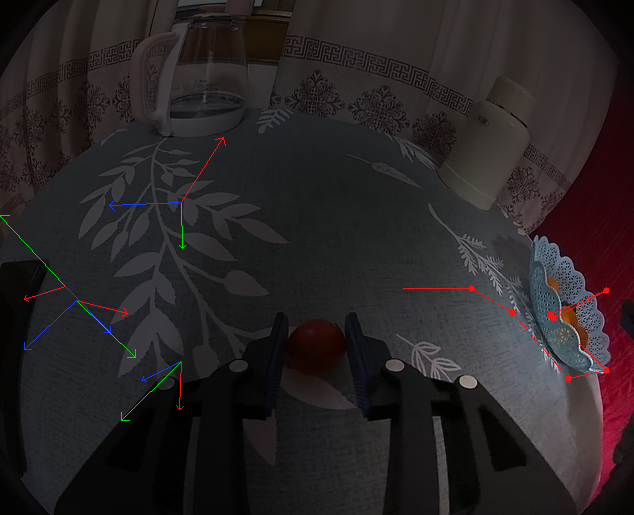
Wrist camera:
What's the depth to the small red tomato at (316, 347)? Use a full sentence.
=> The distance from the camera to the small red tomato at (316, 347) is 10.7 centimetres.
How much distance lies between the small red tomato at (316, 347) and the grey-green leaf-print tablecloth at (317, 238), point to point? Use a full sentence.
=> The actual distance between the small red tomato at (316, 347) and the grey-green leaf-print tablecloth at (317, 238) is close to 10.4 centimetres.
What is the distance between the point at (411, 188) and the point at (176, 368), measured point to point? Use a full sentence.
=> The point at (411, 188) and the point at (176, 368) are 32.0 centimetres apart.
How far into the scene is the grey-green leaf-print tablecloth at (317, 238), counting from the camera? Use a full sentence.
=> The distance between the camera and the grey-green leaf-print tablecloth at (317, 238) comes out to 19.4 centimetres.
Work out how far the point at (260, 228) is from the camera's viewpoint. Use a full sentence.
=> The point at (260, 228) appears at a camera distance of 18.5 centimetres.
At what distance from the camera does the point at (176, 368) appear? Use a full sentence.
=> The point at (176, 368) is at a depth of 10.1 centimetres.
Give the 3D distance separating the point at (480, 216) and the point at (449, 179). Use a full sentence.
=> In the real scene, the point at (480, 216) and the point at (449, 179) are separated by 9.1 centimetres, point to point.
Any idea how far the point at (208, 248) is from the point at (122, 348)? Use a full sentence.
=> Measured in 3D, the distance from the point at (208, 248) to the point at (122, 348) is 9.0 centimetres.
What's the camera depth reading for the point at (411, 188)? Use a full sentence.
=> Along the camera's viewing axis, the point at (411, 188) is 30.0 centimetres out.
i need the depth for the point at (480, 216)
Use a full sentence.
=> The point at (480, 216) is at a depth of 32.6 centimetres.
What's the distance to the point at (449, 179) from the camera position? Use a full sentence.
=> The camera is separated from the point at (449, 179) by 37.2 centimetres.
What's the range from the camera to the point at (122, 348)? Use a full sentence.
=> The point at (122, 348) has a depth from the camera of 9.6 centimetres.
